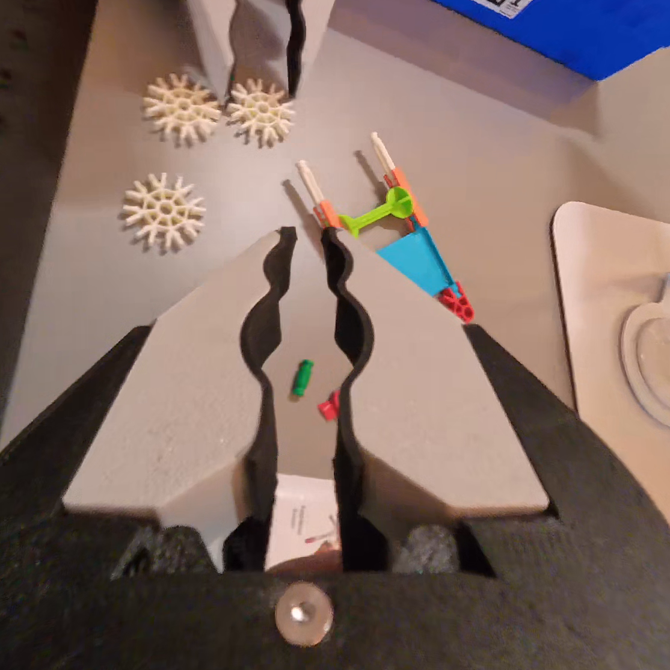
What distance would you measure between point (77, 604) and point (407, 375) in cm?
5.5

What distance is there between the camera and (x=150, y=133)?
0.754 ft

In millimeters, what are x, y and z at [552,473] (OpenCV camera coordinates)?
(30, 19, 72)

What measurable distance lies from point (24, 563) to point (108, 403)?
0.02 m

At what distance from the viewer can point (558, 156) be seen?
359 mm

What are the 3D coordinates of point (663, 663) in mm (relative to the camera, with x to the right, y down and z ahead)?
(33, 33, 56)

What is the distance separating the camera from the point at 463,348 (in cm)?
9.2

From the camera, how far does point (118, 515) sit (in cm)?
6.4

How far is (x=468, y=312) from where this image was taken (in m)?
0.29

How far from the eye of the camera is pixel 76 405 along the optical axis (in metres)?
0.08

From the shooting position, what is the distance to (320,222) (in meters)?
0.26

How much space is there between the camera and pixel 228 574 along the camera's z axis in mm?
56

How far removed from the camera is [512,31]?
13.86 inches

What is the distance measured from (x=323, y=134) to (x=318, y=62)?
0.05m

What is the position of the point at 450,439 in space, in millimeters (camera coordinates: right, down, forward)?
(17, 15, 76)
